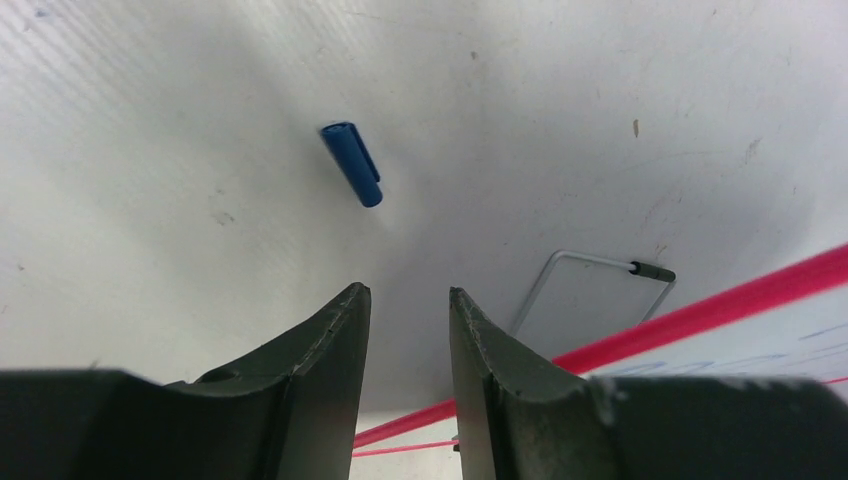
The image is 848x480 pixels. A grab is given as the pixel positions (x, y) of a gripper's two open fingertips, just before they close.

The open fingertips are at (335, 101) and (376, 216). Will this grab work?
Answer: Yes

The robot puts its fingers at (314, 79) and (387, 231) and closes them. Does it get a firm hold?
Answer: Yes

